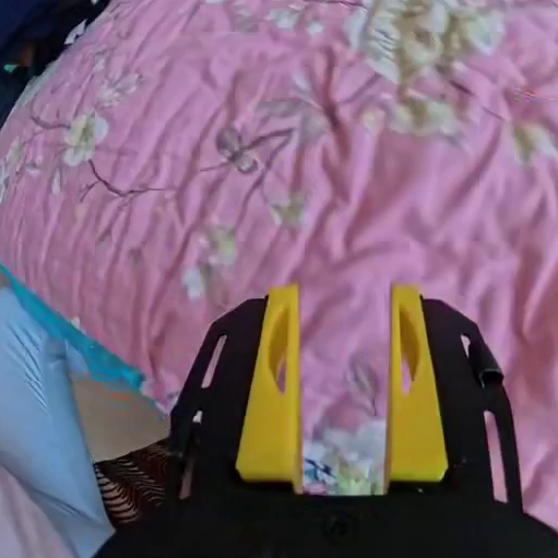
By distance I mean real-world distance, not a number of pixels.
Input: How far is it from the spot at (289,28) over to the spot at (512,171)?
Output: Approximately 291mm.
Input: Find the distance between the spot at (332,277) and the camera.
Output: Approximately 235mm.
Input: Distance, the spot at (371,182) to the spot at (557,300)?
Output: Approximately 178mm.
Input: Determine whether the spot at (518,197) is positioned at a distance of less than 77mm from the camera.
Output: No.
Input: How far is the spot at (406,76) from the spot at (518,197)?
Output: Approximately 153mm.
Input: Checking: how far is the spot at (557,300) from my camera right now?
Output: Approximately 172mm.
